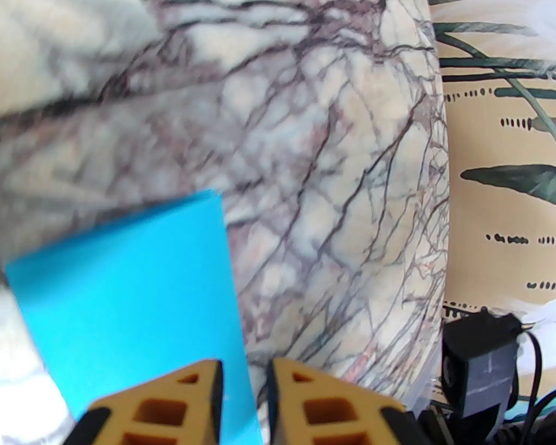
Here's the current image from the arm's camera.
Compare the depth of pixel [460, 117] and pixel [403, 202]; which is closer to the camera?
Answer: Pixel [403, 202].
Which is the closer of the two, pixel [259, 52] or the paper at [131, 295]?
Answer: The paper at [131, 295].
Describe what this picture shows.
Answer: A two-fingered gripper with yellowish fingers is above a veined marble surface holding a flat blue square, with patterned fabric and a black device with cables off to the right.
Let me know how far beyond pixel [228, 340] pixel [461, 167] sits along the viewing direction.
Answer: 0.346m.
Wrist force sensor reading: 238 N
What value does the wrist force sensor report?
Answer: The wrist force sensor reports 238 N.
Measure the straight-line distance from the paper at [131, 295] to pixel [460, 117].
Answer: 0.534m.
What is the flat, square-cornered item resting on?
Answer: The veined marble surface
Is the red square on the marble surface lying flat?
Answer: There is no red square on the marble; the square there is bright blue.
